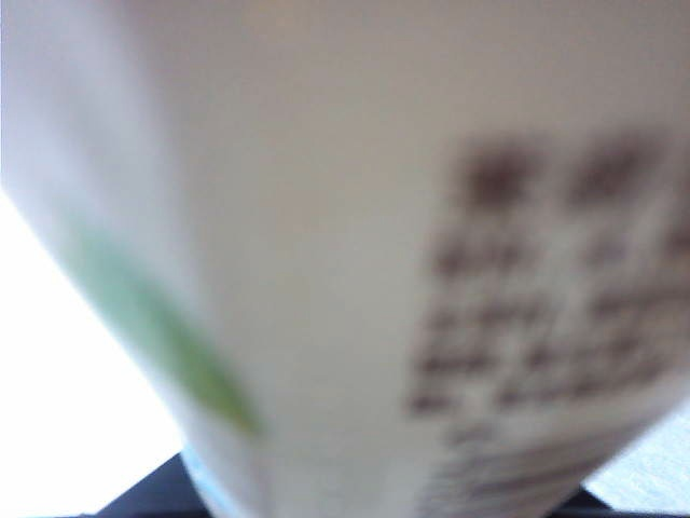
In the actual world, the spot at (363, 436) is how far from the spot at (96, 283)?

4.6 cm

Depth to the spot at (80, 233), please.

7.0 cm

What's the range from the camera to the spot at (363, 436)?

6.1 cm

